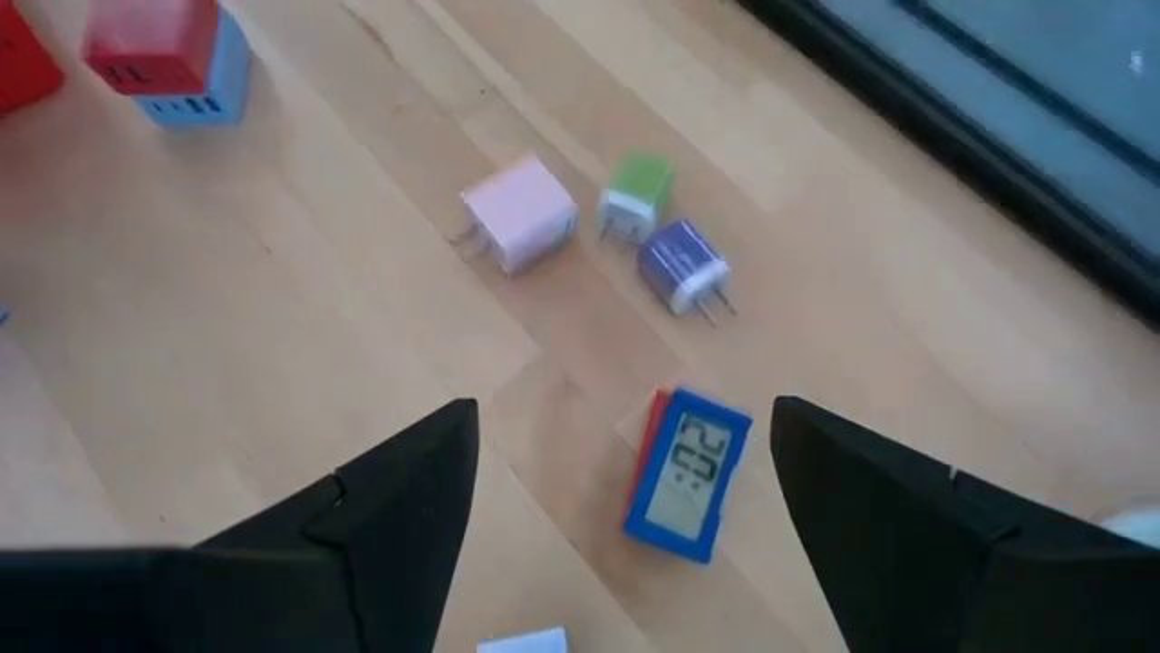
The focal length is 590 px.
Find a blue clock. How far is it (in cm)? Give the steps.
Location: (691, 452)
Endpoints: (662, 549), (707, 399)
Apparent size = √((707 - 662)² + (549 - 399)²) = 157 px
Real size ≈ 6.3 cm
Distance = focal length × real size / apparent size = 590 × 6.3 / 157 = 23.7 cm
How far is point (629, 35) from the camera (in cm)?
35.8
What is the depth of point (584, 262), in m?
0.303
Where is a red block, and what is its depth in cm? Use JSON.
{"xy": [151, 37], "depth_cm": 27.9}
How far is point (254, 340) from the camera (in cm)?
28.3
